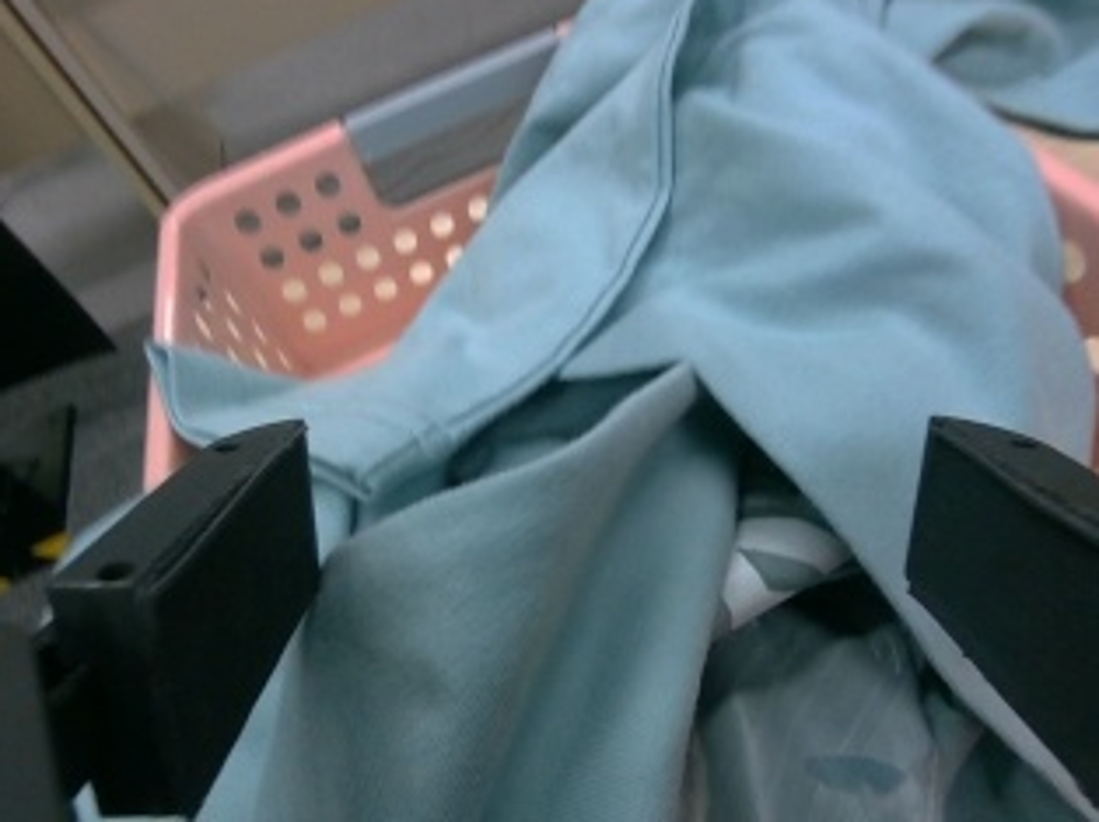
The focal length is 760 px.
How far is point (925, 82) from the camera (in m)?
0.164
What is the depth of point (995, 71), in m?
0.201
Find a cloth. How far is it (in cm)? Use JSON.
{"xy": [750, 285], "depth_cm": 15.5}
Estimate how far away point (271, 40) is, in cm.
132.2
